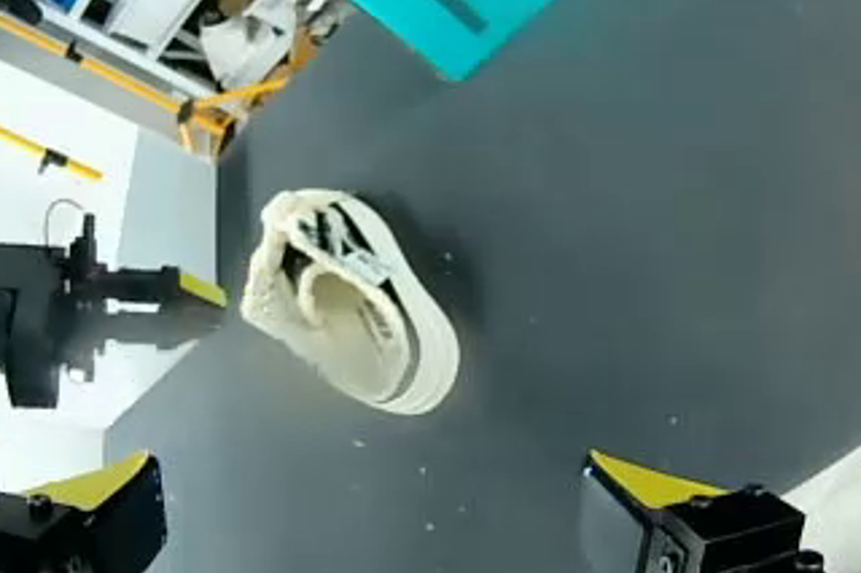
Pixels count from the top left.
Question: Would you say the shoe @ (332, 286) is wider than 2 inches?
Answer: yes

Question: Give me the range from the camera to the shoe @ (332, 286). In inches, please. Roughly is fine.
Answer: around 16 inches

